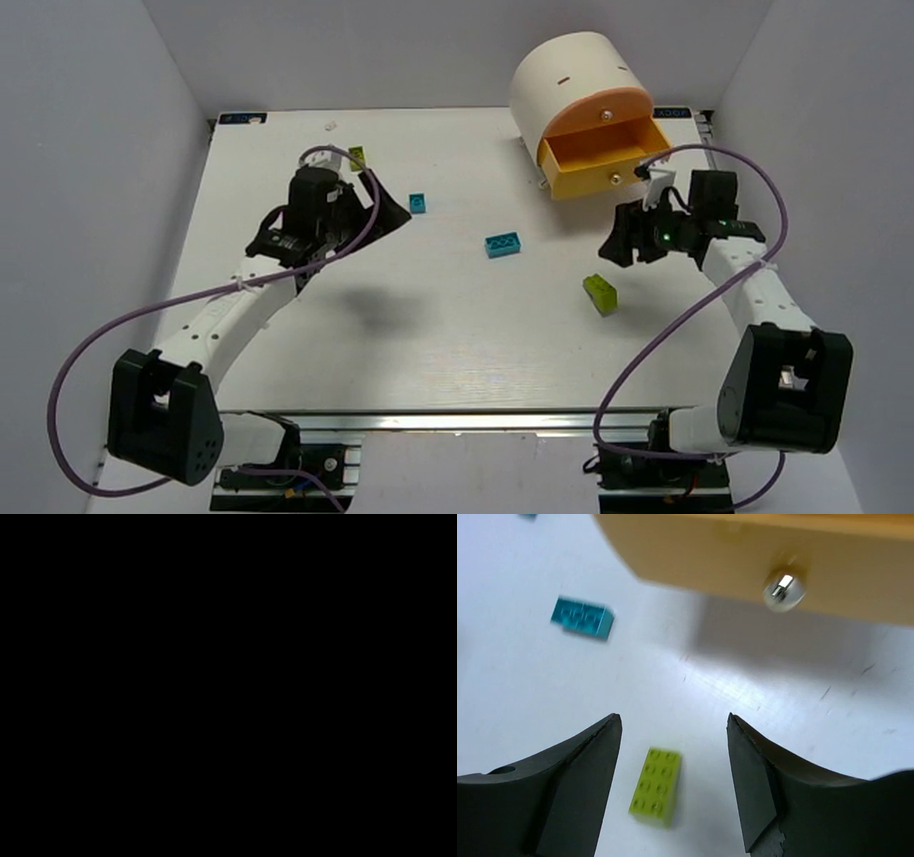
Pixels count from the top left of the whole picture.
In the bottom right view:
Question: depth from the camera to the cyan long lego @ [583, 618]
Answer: 31.1 centimetres

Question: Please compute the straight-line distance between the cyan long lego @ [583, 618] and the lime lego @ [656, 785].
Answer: 19.7 centimetres

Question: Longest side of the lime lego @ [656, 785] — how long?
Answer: 6.7 centimetres

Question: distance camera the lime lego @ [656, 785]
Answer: 25.2 centimetres

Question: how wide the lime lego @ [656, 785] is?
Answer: 3.7 centimetres

